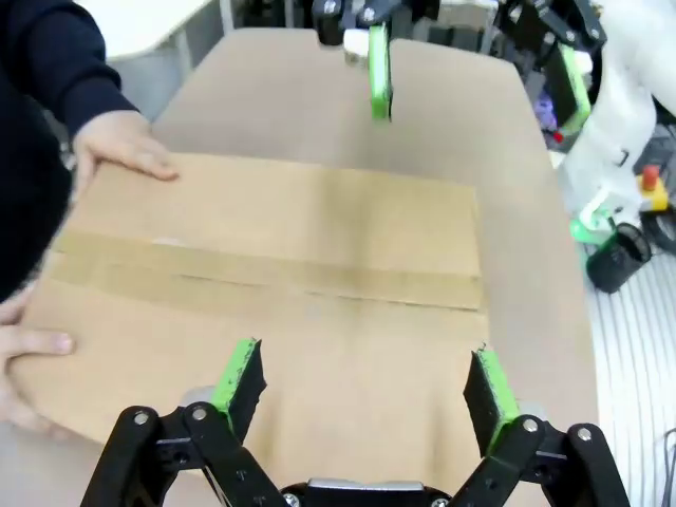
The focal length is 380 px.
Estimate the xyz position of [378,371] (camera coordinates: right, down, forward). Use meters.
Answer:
(0.023, 0.065, 0.216)

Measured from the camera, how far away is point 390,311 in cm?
23.7

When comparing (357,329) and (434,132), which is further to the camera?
(434,132)

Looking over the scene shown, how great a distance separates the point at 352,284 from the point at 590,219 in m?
0.547

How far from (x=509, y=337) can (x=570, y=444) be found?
278 mm

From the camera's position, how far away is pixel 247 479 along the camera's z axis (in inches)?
2.79

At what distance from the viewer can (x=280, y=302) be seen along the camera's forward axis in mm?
240

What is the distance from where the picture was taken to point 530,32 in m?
0.160

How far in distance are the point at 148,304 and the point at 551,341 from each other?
0.358 meters

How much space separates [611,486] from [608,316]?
0.567 m

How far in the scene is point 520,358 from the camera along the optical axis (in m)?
0.326

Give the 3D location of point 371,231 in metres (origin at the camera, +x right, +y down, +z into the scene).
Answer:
(0.023, -0.019, 0.272)

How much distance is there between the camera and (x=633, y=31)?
1.121ft

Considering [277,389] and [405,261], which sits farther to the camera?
[405,261]

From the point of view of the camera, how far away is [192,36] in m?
0.948

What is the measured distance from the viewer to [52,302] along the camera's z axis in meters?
0.232

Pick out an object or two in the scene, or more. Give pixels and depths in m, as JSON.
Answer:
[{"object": "box lid", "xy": [284, 284], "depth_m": 0.247}]

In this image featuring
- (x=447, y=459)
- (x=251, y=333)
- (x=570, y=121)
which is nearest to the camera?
(x=570, y=121)
